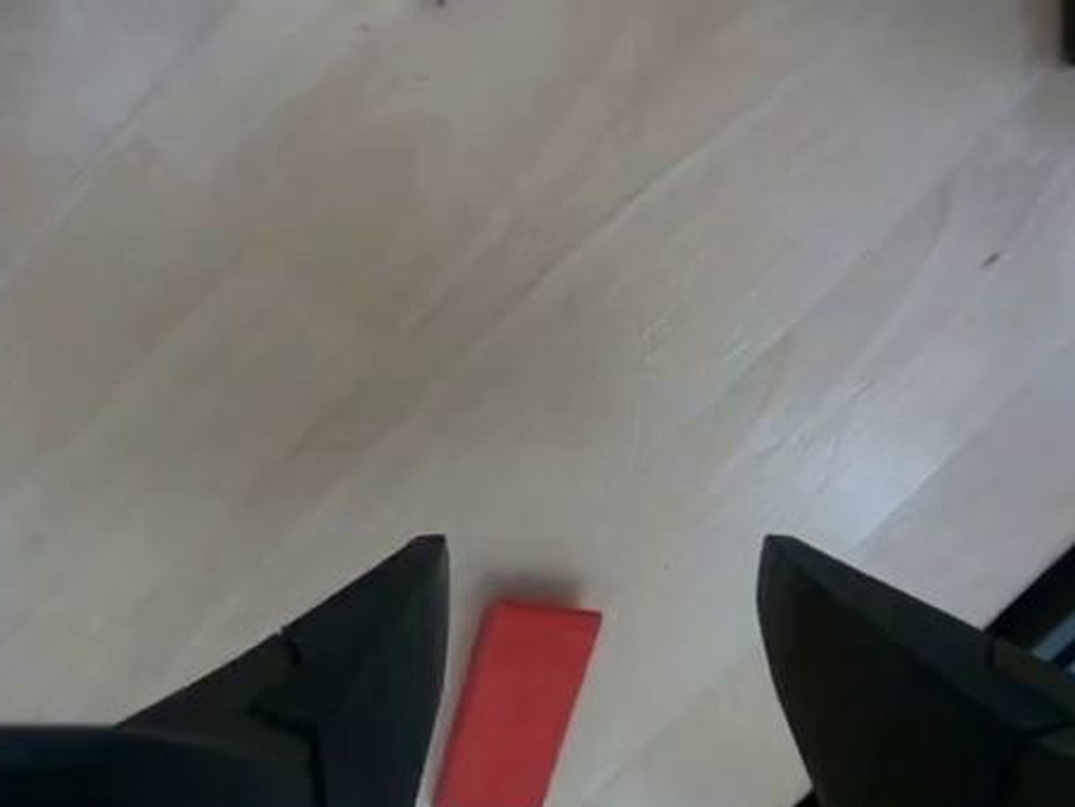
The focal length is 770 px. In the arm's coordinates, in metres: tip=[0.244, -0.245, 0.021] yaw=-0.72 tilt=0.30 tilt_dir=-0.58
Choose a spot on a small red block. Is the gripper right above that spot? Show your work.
Small red block: pixel (535, 642)
Where the gripper would land: (524, 498)
Offset right in the picture ≈ 0.002 m
Offset up in the picture ≈ -0.026 m
Picture right, in the arm's axes = (cos(yaw), sin(yaw)) = (cos(-0.72), sin(-0.72)) = (0.752, -0.659)
Picture up, in the arm's axes = (-sin(yaw), cos(yaw)) = (0.659, 0.752)
Move = offset right × picture right + offset up × picture up = 0.002 × (0.752, -0.659) + (-0.026) × (0.659, 0.752) = (-0.016, -0.021) m
New position = tip + move = (0.244, -0.245) + (-0.016, -0.021) = (0.228, -0.266) m
Distance to move = √((-0.016)² + (-0.021)²) = 0.026 m
Lined up (within 0.02 m)? 0.026 ≥ 0.02, so no
